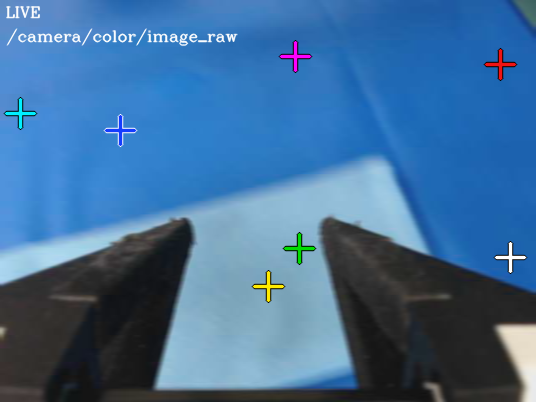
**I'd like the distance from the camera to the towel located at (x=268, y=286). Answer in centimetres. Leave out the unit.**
37.3

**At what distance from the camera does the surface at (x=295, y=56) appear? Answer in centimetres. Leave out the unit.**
50.9

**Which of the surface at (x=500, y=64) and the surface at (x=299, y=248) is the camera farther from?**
surface at (x=500, y=64)

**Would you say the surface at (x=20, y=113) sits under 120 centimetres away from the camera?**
yes

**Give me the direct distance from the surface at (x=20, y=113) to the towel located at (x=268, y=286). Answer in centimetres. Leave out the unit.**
29.5

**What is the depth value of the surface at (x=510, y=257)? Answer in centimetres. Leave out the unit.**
37.1

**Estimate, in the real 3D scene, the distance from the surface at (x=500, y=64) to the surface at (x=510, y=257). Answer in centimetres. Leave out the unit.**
19.7

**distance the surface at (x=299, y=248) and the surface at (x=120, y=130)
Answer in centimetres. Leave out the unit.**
20.0

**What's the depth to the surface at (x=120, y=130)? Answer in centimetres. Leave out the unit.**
47.7

